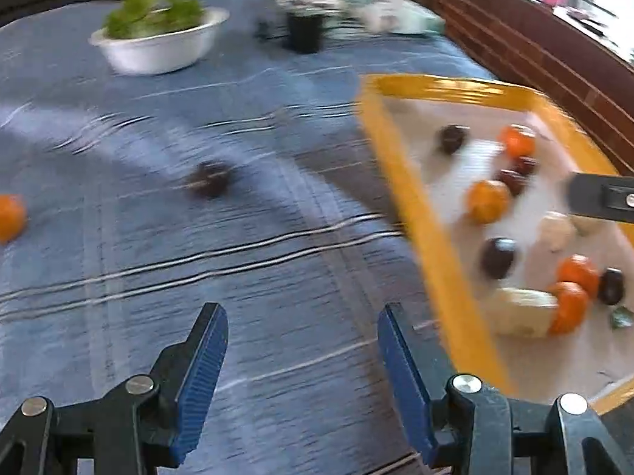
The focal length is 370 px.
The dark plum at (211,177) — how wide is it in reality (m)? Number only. 0.037
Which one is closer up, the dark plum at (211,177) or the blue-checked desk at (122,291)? blue-checked desk
